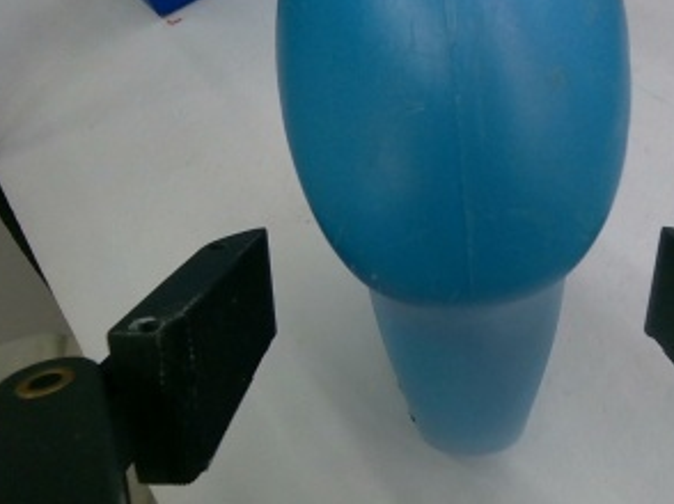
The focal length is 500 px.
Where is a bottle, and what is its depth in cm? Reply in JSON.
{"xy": [452, 127], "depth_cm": 5.9}
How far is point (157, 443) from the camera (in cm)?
6.8
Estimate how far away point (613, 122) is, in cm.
6.4
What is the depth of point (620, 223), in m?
0.227
